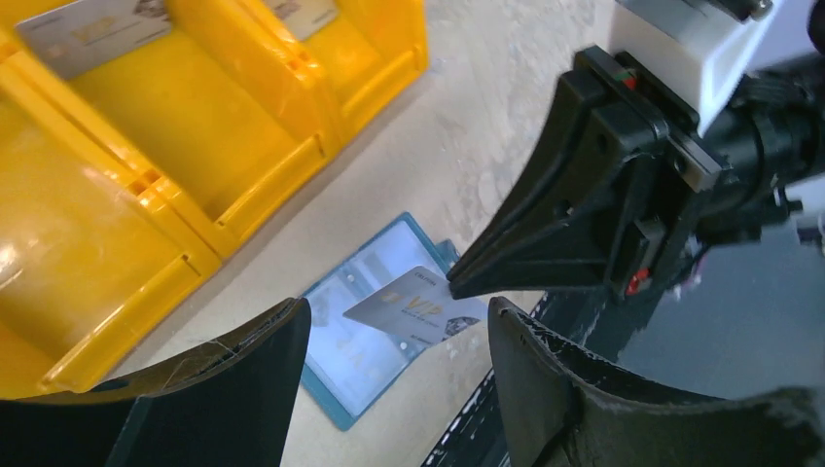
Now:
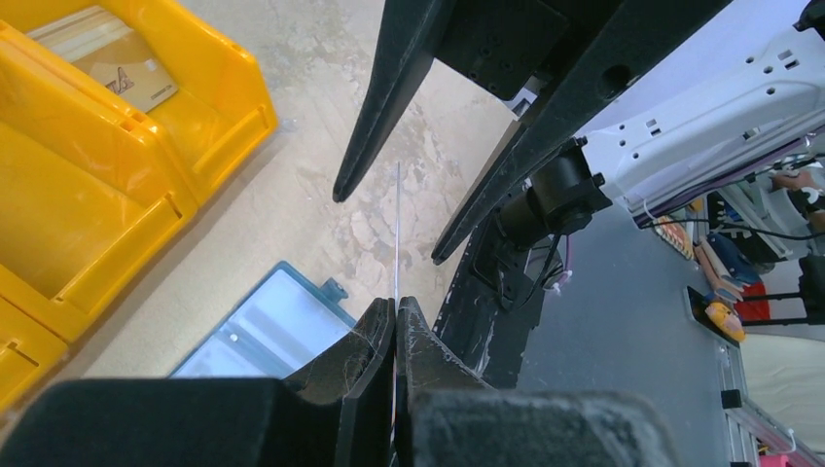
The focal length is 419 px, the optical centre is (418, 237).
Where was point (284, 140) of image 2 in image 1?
[429, 82]
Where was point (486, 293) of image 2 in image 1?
[600, 284]
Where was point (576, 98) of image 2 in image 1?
moved
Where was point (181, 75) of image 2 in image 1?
[343, 0]
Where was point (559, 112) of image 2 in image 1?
moved
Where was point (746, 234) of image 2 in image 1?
out of view
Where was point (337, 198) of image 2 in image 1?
moved
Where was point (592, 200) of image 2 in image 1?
[763, 219]
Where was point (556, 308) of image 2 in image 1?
[670, 314]
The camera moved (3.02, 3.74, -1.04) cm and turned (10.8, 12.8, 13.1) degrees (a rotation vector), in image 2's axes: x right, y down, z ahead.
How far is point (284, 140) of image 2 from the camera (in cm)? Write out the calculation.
Match in image 1: (429, 82)
Lens distortion: small
Corrected for the turn = (429, 82) rotated by (-10.8, -12.8, -13.1) degrees = (310, 176)
Disparity in y = 176 - 140 = 36 px
Pixels from centre = 176 - 237 = -61 px
Depth = (focal length · move down - pixels from centre · move ahead) / disparity = (419 · 3.74 - (-61) · (-1.04)) / 36 = (1567.06 - 63.44) / 36 = 1503.62 / 36 = 41.8 cm
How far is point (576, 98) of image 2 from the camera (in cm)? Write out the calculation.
Match in image 1: it moved, so can't triangulate
Depth by eye ≈ 12.2 cm
